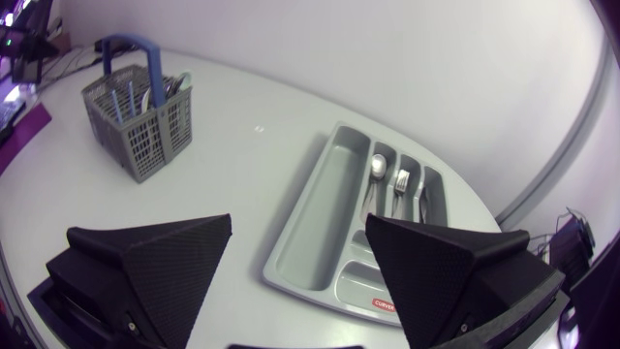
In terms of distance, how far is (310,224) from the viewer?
337 millimetres

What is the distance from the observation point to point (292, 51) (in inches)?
24.15

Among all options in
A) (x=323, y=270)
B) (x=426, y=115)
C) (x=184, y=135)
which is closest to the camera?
(x=323, y=270)

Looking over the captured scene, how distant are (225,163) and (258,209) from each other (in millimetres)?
113

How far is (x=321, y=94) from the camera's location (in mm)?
673

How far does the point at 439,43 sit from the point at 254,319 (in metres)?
0.719

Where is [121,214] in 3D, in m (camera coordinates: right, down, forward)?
(-0.277, 0.079, 0.250)

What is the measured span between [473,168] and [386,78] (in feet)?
1.555

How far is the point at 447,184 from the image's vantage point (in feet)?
1.718

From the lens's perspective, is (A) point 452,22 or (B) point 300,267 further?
(A) point 452,22

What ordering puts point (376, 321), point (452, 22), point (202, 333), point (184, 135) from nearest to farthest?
point (202, 333) < point (376, 321) < point (184, 135) < point (452, 22)

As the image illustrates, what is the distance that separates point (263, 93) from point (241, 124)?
0.557ft

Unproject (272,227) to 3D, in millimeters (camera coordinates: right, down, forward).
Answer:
(-42, 95, 318)

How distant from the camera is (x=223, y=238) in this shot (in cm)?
8.8

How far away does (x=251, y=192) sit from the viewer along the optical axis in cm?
35.4

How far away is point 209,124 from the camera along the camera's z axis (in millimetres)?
448

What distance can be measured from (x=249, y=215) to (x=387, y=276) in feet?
0.892

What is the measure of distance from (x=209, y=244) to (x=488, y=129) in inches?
32.04

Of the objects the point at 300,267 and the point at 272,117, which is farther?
the point at 272,117

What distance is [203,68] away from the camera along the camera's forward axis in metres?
0.650

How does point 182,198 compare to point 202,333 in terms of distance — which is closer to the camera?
point 202,333

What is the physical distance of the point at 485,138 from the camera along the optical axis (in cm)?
55.1

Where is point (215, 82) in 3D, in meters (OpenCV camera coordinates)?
(-0.254, -0.239, 0.589)
